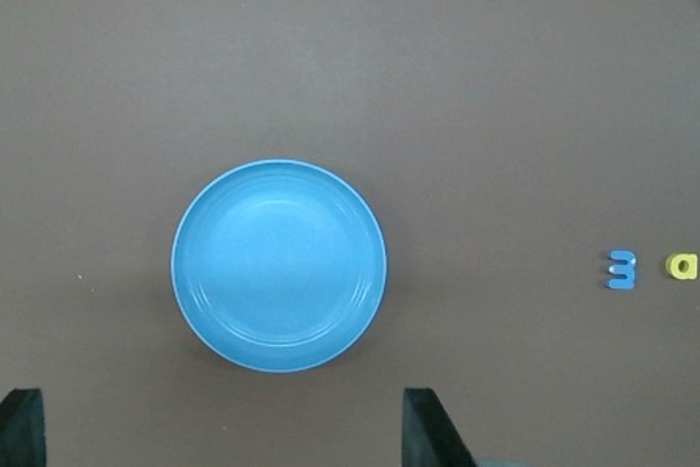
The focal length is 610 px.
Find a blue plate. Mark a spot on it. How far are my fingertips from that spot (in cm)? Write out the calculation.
Where the fingertips would meet: pixel (225, 402), depth ≈ 16.4 cm
Blue plate: pixel (277, 253), depth ≈ 57.6 cm
Forward = object depth - fingertip depth = 57.6 - 16.4 = 41.2 cm
Right of the fingertips ≈ 2.4 cm
Down from the fingertips ≈ 1.3 cm
Total distance = √(forward² + right² + down²) = √(41.2² + 2.4² + 1.3²) = 41.3 cm
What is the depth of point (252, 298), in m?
0.576
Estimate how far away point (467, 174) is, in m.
0.574
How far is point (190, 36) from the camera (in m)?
0.577
